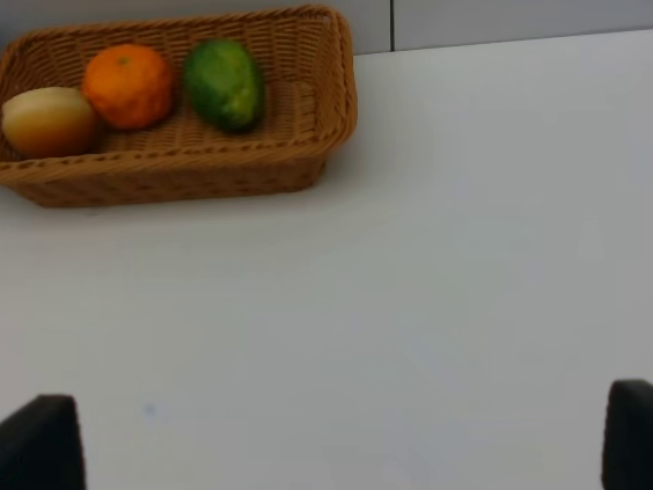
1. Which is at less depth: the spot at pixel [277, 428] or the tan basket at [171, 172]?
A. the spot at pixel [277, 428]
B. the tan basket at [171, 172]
A
